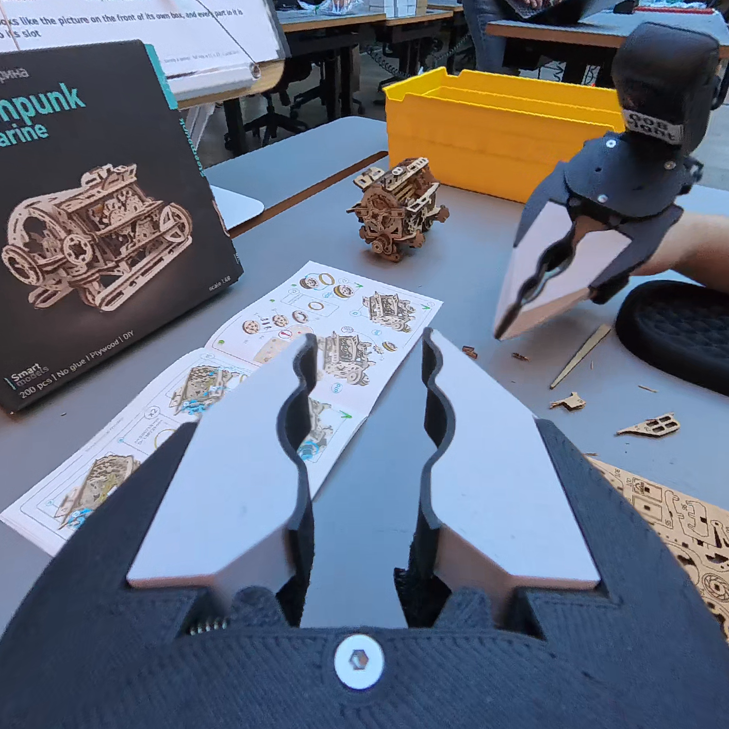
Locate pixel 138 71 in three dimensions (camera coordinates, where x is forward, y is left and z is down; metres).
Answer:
(0.279, 0.148, -0.192)

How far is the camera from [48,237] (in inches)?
10.04

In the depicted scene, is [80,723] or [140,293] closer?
[80,723]

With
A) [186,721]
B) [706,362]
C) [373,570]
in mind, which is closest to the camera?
[186,721]

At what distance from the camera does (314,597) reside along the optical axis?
0.195 meters

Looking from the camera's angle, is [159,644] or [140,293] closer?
[159,644]

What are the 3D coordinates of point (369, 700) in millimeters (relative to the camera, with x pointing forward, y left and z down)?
(46, -1, 38)

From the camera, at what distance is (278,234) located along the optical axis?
0.461 metres

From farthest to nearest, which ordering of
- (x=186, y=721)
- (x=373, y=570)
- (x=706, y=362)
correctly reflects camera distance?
(x=706, y=362) > (x=373, y=570) > (x=186, y=721)

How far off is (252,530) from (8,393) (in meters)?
0.268

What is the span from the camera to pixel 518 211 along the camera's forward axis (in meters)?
0.525

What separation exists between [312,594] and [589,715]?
17.5cm

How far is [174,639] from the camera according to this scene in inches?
2.20

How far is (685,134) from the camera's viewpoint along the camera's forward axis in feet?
0.815

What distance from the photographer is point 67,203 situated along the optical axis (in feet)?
0.853

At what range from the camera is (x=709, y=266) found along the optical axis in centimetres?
34.5

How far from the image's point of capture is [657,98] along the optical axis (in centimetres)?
22.4

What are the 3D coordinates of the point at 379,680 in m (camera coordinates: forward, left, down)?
(0.049, -0.002, 0.038)

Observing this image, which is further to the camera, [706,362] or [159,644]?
[706,362]

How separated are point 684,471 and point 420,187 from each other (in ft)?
1.076

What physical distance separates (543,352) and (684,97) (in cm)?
17.4

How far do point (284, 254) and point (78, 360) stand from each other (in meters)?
0.213

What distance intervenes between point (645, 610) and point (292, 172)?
2.093 ft
